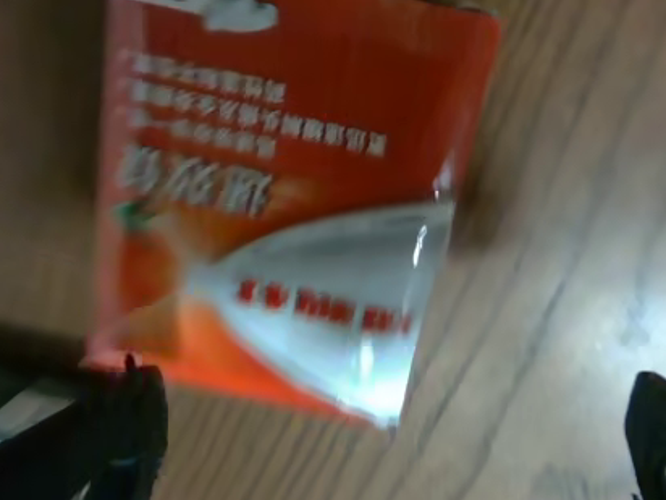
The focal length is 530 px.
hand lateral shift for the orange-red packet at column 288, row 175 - 0.019 meters left
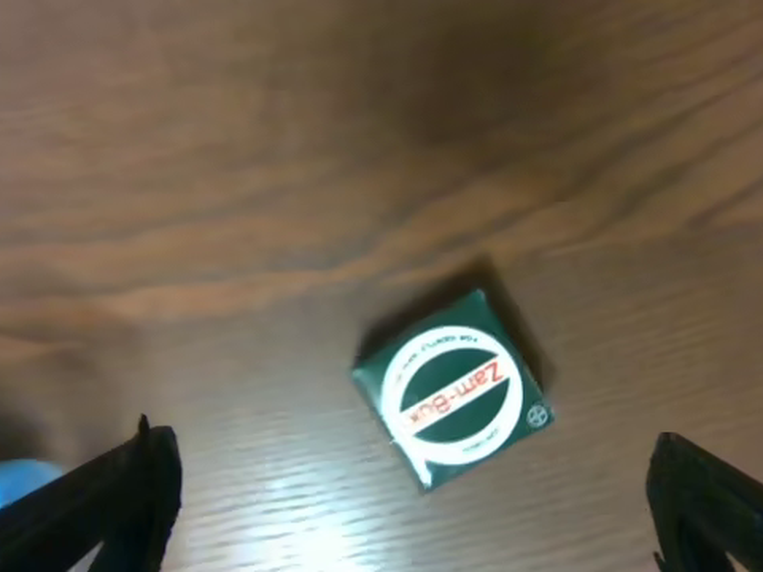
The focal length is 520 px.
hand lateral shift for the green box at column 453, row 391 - 0.016 meters right
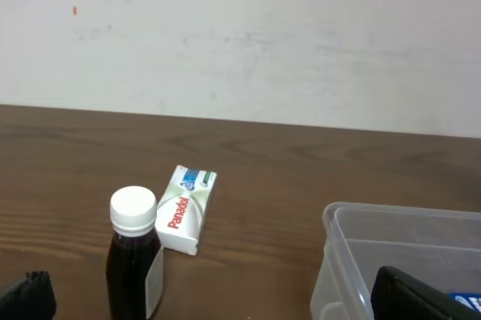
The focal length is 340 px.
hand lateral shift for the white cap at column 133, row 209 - 0.045 meters left
